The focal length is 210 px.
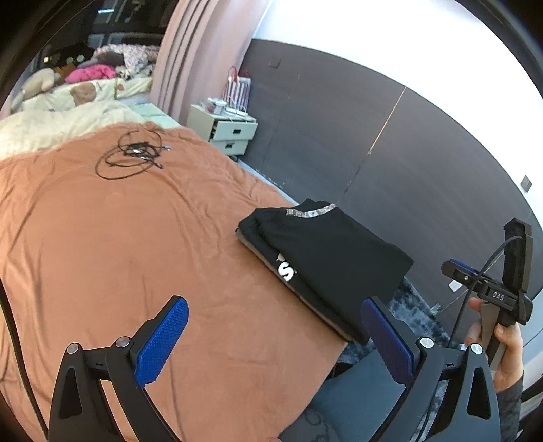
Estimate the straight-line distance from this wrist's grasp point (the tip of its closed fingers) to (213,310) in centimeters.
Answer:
25.5

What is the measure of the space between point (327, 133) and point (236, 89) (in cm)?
79.4

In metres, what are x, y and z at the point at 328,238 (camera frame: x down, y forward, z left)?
(0.008, 0.478, -0.127)

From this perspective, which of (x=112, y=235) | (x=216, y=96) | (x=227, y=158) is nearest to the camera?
(x=112, y=235)

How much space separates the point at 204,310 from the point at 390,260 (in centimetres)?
44.0

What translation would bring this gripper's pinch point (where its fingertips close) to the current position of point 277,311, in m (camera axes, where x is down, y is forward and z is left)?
(0.115, 0.258, -0.008)

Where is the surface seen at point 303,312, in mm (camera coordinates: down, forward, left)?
(161, 408, -63)

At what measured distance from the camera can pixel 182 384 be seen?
9.03 inches

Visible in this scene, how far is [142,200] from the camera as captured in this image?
45.5 centimetres

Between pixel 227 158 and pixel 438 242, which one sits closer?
pixel 227 158

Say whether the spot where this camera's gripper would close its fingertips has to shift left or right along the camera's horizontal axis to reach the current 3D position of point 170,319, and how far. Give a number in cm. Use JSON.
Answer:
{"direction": "left", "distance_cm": 5.1}

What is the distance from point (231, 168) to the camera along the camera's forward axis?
2.324ft

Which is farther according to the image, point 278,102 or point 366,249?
point 278,102

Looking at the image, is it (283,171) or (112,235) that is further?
(283,171)

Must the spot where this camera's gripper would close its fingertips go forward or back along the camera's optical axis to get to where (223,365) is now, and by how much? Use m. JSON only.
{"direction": "forward", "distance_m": 0.147}

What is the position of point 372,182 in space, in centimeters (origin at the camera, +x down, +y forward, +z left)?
(-32.4, 116.2, -60.9)

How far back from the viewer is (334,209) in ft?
1.86

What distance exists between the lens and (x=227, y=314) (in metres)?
0.35

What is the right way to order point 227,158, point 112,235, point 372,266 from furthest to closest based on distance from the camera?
point 227,158 → point 372,266 → point 112,235

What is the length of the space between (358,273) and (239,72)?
182.7 centimetres

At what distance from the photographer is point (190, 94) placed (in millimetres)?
1202

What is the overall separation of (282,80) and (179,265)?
148.7 centimetres

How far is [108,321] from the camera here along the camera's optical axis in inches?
9.45

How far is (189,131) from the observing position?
827 millimetres

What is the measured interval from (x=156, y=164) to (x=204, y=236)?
344mm

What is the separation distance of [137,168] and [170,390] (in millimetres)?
605

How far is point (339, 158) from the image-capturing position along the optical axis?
1.24 metres
